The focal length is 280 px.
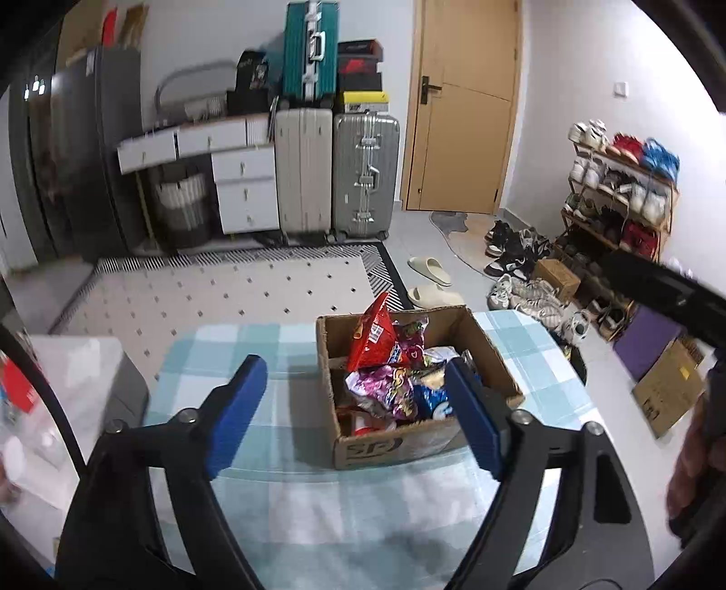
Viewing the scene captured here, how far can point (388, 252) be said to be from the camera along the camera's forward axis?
1.745 m

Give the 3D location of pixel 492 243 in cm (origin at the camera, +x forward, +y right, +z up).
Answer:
(192.0, 102.0, 34.1)

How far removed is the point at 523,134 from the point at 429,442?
2861 millimetres

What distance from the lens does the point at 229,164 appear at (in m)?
1.426

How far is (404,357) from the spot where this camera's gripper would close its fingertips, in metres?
0.237

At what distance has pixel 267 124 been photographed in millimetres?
1342

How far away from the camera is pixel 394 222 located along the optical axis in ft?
6.998

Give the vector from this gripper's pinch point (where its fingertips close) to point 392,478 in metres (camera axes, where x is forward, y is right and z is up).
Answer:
(0.157, 0.046, -0.197)

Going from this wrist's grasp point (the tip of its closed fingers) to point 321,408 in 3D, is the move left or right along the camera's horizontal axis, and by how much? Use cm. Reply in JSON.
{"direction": "left", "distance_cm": 5.0}

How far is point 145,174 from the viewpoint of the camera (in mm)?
1454

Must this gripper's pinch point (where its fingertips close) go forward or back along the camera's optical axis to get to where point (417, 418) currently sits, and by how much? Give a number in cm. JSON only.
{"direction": "forward", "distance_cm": 16.7}

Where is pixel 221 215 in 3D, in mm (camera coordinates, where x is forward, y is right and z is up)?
(1625, -866, 477)

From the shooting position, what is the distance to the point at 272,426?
354 millimetres

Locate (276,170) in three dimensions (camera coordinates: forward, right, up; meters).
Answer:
(1.476, -0.455, 0.684)

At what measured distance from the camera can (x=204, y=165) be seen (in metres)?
1.502

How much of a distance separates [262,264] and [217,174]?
63.4 centimetres

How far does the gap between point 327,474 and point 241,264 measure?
4.911ft

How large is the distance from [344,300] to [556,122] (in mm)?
2296

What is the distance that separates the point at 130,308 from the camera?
4.075 ft

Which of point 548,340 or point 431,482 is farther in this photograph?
point 548,340

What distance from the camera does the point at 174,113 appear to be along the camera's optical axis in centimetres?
151.7

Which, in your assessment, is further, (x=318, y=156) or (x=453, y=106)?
(x=453, y=106)

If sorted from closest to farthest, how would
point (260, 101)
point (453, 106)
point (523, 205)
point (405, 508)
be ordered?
point (405, 508) < point (260, 101) < point (453, 106) < point (523, 205)

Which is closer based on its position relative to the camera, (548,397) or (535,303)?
(548,397)

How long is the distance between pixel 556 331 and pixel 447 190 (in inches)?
59.74

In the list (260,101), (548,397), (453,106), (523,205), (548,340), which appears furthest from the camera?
(523,205)

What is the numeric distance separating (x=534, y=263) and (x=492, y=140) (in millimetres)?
1218
